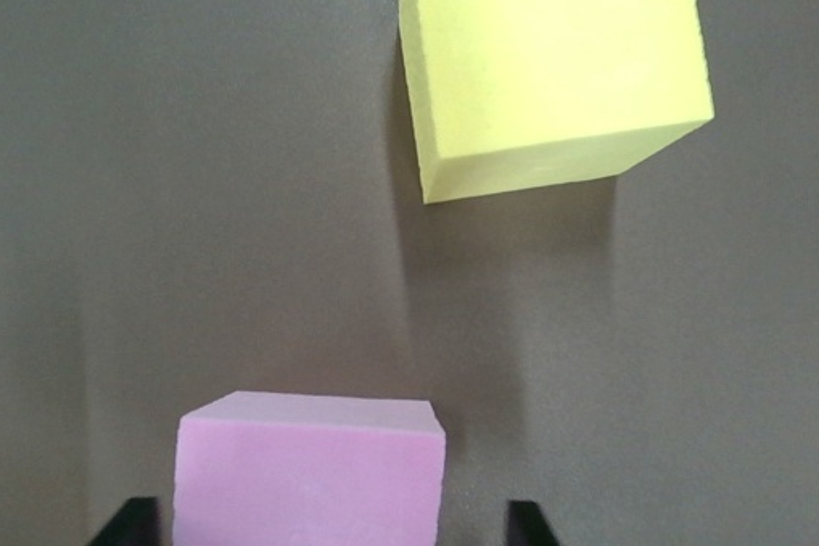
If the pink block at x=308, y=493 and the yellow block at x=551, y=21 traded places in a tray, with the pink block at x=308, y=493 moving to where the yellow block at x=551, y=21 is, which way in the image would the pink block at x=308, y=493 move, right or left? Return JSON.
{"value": "right"}
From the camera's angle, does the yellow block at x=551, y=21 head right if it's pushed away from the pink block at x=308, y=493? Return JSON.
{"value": "yes"}
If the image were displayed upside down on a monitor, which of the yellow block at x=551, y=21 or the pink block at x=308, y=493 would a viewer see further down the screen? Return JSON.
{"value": "the yellow block"}
